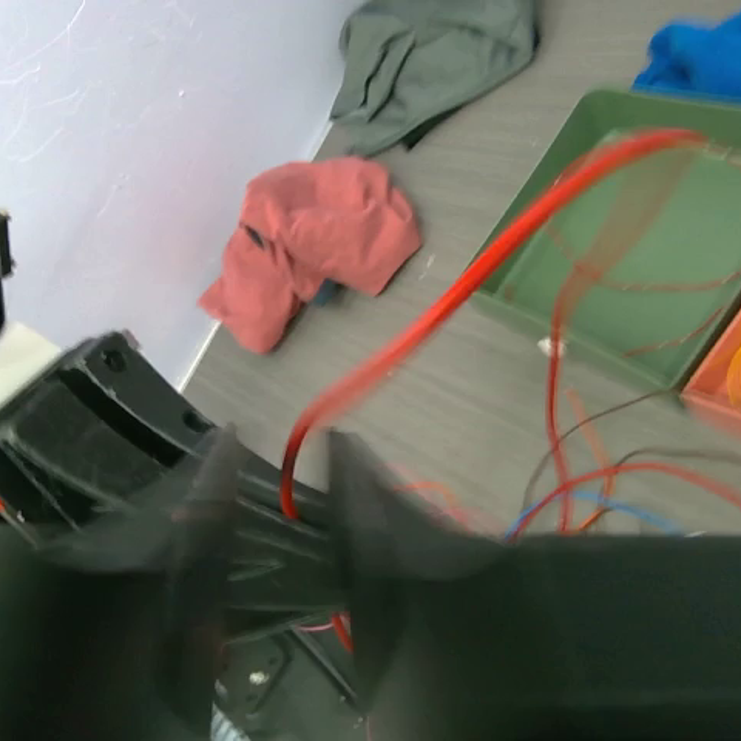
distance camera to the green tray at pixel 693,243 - 45.2 cm.
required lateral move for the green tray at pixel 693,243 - Right.
